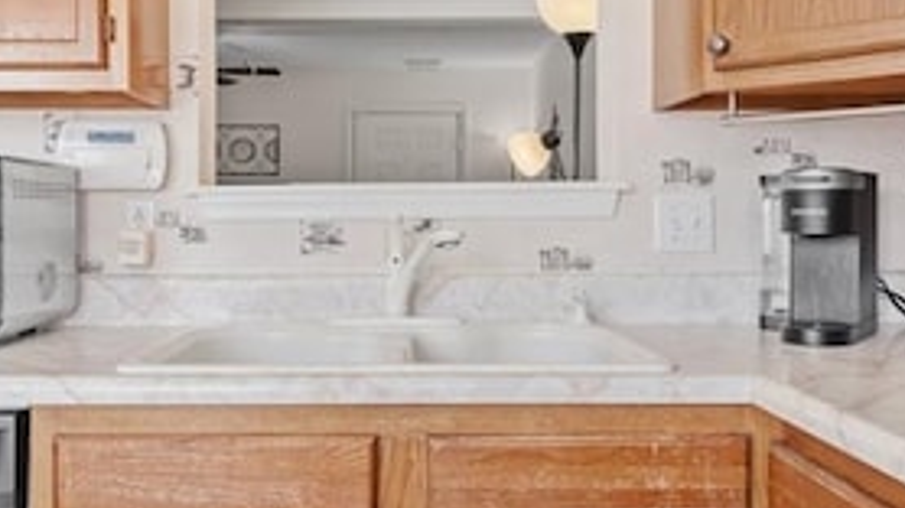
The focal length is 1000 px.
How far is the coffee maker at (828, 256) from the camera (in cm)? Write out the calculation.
Edges: (826, 167), (832, 346)
Actual size ~ 31.0 cm
Size in the image = sqrt((832 - 826)**2 + (346 - 167)**2) = 179 px
Distance from the camera = focal length * actual size / size in the image = 1000 * 31.0 / 179 = 173.2 cm
